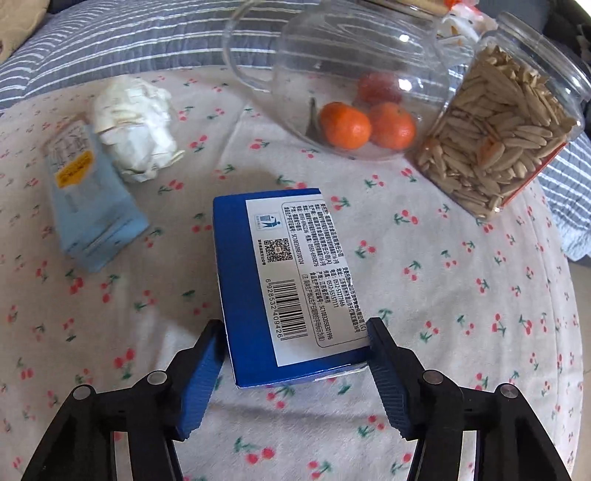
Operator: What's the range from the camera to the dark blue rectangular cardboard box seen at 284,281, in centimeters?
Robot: 10.6 centimeters.
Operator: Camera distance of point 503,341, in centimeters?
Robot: 13.5 centimeters.
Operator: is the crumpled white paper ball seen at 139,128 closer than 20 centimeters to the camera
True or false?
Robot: True.
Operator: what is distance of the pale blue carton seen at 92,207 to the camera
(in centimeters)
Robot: 10.4 centimeters.
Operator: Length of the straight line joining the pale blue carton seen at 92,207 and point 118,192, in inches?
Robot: 0.7 inches.
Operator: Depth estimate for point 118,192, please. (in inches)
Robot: 4.3 inches.
